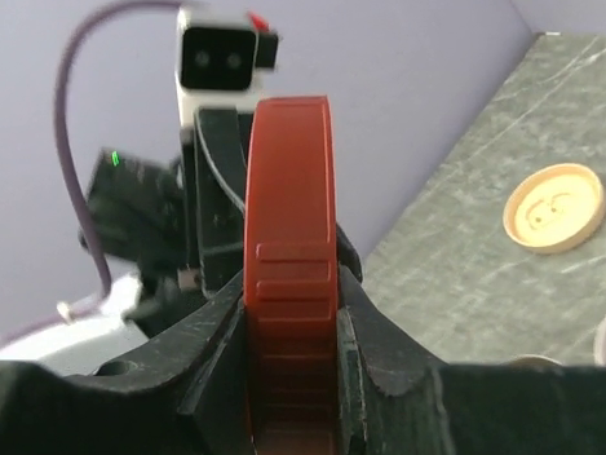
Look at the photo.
which farther the point at column 371, row 7 or the point at column 472, row 349 ... the point at column 371, row 7
dist the point at column 371, row 7 to the point at column 472, row 349 ... 50.5 cm
the point at column 65, row 343 compared to the point at column 597, row 3, nearer ... the point at column 65, row 343
